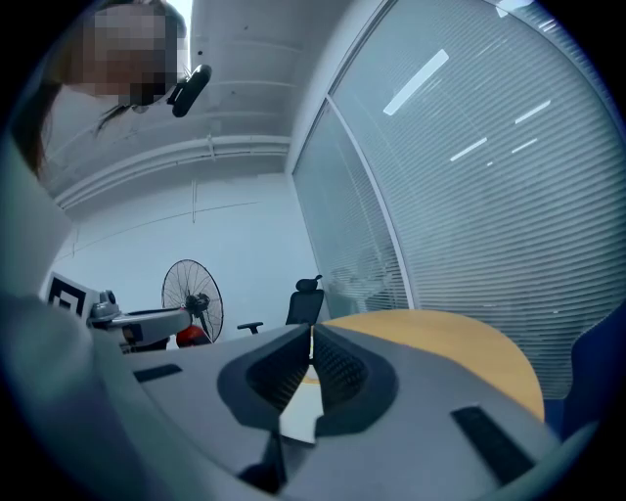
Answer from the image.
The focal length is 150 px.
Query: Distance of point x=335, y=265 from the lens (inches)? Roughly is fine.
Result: 53 inches
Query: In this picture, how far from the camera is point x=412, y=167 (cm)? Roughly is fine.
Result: 56 centimeters
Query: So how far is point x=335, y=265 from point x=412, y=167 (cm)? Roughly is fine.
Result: 98 centimeters
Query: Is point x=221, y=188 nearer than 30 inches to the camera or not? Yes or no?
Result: no
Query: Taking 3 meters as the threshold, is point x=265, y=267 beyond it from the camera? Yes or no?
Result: no
